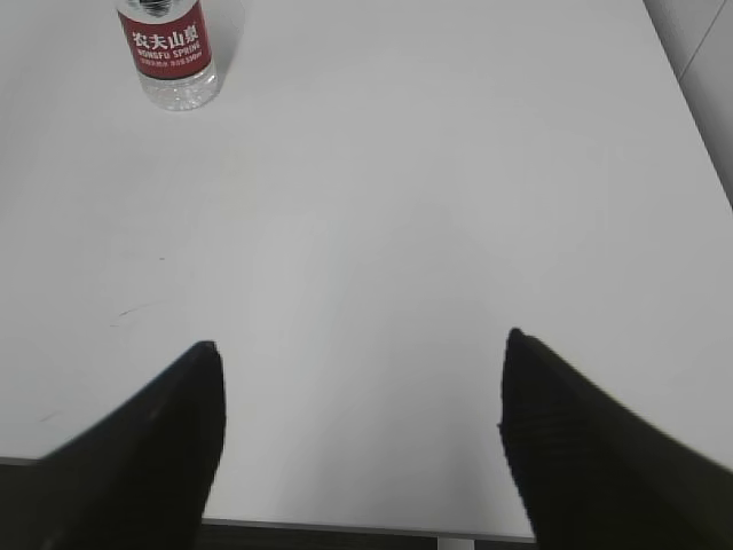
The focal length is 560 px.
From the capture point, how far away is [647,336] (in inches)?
14.69

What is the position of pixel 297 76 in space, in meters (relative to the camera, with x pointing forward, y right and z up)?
(0.516, -0.066, 0.163)

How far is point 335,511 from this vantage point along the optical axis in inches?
11.97

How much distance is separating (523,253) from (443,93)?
0.600ft

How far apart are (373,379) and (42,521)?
0.291 m

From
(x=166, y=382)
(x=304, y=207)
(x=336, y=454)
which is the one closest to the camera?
(x=166, y=382)

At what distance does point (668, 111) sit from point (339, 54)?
0.303 m

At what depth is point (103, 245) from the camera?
398 mm

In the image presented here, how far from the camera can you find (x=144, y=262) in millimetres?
391

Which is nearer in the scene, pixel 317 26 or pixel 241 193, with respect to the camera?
pixel 241 193

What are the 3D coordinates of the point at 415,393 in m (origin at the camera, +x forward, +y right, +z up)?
(0.344, 0.028, -0.085)

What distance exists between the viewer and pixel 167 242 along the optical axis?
1.318 feet

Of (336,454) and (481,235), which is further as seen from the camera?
(481,235)

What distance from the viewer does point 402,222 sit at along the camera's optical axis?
42.1 centimetres

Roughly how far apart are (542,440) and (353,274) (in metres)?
0.296

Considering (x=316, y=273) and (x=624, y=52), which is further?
(x=624, y=52)

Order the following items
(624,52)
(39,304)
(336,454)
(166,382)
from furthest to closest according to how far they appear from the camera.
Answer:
(624,52)
(39,304)
(336,454)
(166,382)

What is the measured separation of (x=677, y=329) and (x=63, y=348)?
39.5 cm

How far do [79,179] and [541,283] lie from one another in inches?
13.85

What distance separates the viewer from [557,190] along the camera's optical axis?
44.5 centimetres

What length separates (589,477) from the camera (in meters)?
0.083

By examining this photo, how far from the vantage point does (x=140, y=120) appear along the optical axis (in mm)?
472

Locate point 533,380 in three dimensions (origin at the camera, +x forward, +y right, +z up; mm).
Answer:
(105, 30, -24)
